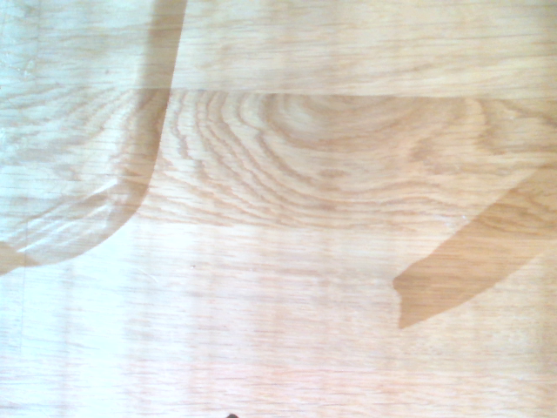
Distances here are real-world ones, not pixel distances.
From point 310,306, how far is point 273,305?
0.013 metres

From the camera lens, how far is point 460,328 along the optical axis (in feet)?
0.612

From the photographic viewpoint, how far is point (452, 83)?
0.621 feet

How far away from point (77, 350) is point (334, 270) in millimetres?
96

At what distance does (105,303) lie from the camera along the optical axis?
190 mm

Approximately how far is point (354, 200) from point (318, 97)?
0.039 meters

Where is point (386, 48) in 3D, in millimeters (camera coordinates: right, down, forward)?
(38, -56, 190)

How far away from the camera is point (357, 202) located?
189 mm

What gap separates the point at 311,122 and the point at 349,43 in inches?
1.24

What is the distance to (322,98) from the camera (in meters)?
0.190

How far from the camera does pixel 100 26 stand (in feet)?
0.636

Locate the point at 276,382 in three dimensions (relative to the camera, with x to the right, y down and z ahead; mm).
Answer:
(-1, 63, 187)

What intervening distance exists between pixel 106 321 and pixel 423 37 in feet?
0.499

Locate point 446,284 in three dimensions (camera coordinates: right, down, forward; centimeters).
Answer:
(5.9, 2.8, 18.7)

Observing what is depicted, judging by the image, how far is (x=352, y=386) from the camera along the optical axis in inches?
7.35

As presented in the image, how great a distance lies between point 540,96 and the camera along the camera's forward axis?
18.9cm

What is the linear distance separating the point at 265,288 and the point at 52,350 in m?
0.079

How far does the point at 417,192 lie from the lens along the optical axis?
18.8 cm
